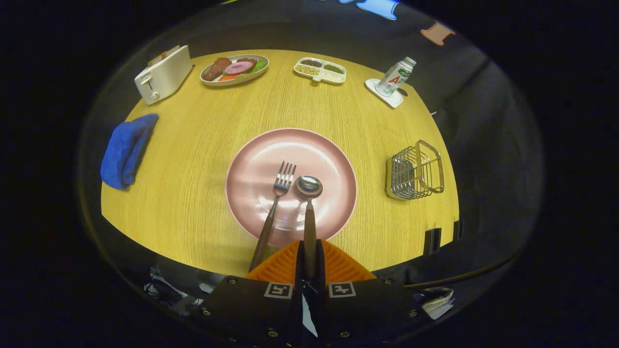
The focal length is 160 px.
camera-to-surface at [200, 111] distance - 24.0 cm
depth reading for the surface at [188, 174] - 20.3 cm
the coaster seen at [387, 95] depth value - 42.2 cm
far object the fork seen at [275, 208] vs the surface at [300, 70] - the surface at [300, 70]
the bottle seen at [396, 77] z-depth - 33.6 cm
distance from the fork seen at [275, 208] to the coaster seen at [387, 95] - 52.6 cm
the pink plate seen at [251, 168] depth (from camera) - 23.0 cm
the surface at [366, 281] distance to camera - 6.5 cm
